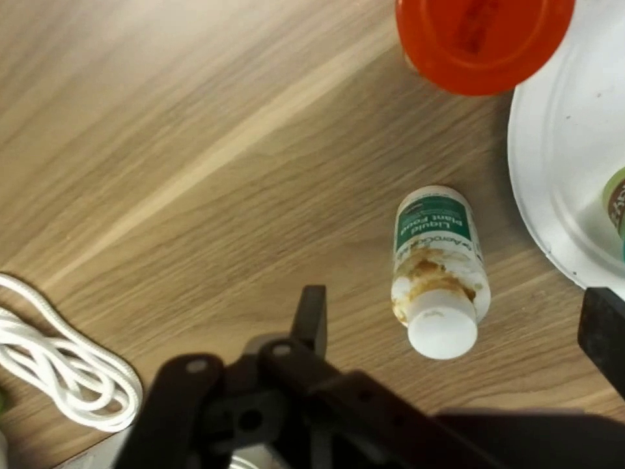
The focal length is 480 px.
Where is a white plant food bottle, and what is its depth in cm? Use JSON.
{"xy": [439, 279], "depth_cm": 19.2}
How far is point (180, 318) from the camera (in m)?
0.319
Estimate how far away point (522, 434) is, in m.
0.090
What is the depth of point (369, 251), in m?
0.280
